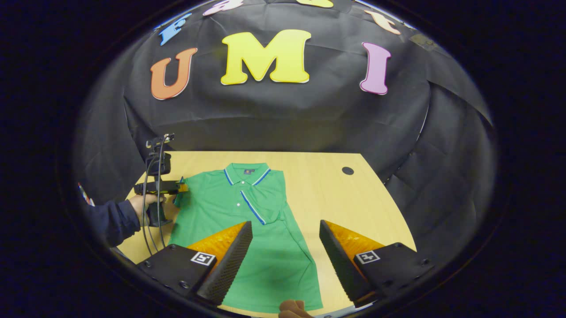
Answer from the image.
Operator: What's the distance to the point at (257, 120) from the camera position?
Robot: about 0.571 m
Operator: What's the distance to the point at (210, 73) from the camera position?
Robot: about 0.420 m
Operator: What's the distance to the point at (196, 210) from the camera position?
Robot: about 0.357 m
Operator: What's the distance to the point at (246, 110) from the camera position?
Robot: about 0.540 m
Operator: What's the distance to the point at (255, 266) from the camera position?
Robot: about 0.243 m
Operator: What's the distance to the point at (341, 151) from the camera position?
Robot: about 0.685 m
